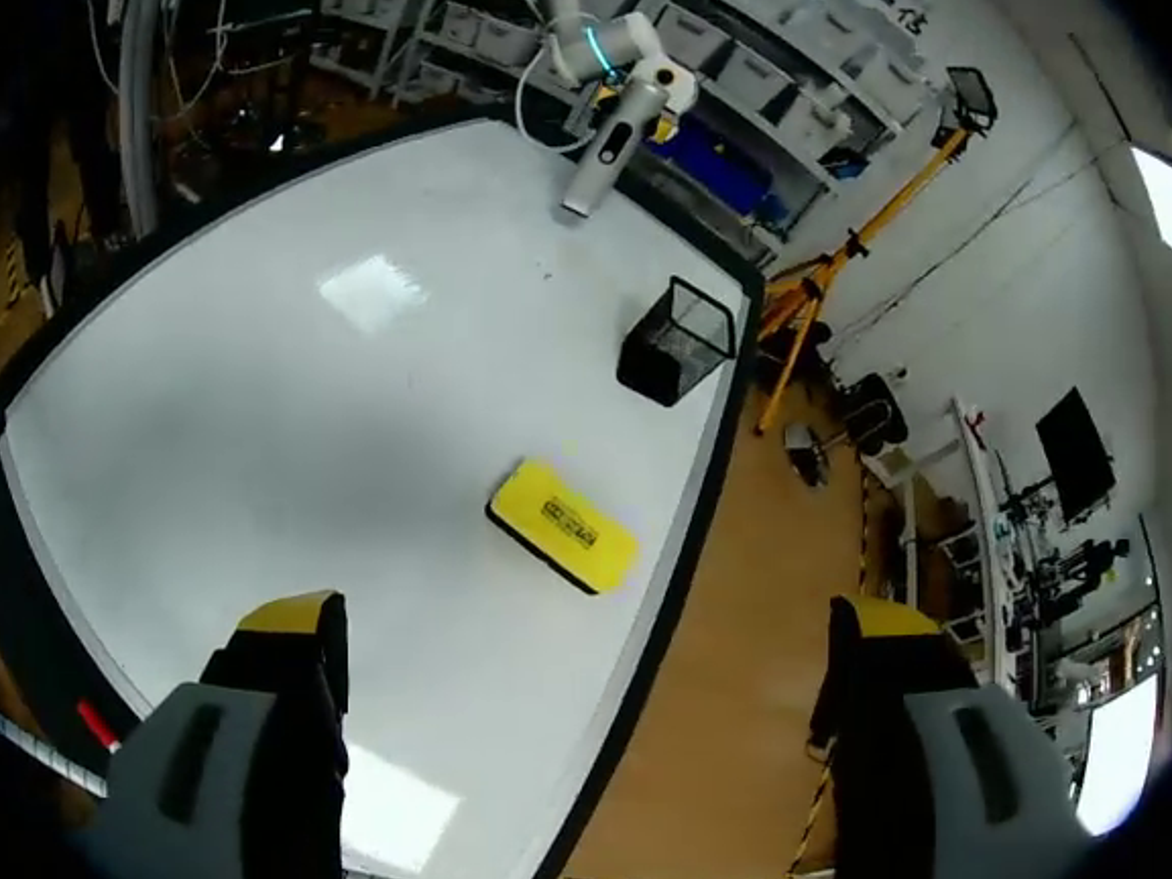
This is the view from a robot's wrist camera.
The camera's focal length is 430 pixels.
Length of the yellow eraser (longest side) in mm? 111 millimeters
What's the z-distance of the yellow eraser from the camera in mm? 303 millimeters
